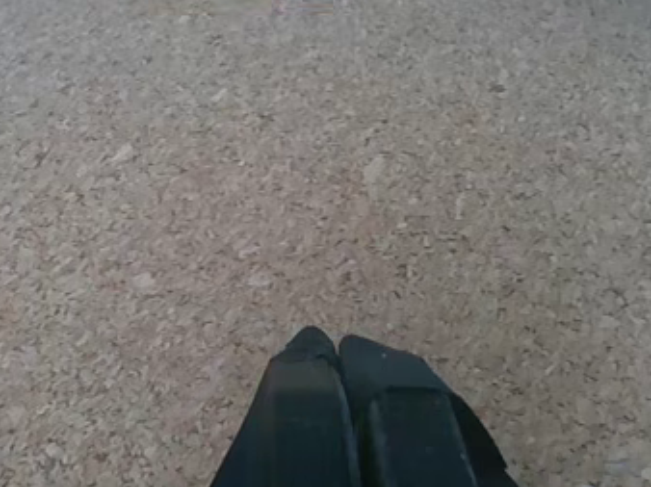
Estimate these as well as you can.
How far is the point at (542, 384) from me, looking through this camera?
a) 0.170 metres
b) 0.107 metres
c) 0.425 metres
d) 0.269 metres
b) 0.107 metres
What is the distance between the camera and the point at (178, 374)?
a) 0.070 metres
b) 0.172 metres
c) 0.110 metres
c) 0.110 metres
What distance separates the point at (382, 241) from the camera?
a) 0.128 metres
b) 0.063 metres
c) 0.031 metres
a) 0.128 metres
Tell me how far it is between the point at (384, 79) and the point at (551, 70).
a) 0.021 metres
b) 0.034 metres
b) 0.034 metres
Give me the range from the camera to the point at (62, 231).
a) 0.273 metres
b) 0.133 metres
b) 0.133 metres
